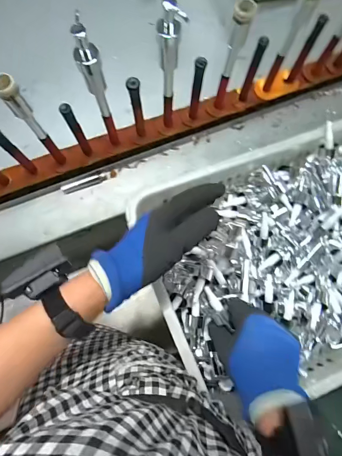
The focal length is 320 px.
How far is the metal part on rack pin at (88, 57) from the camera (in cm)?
41.1
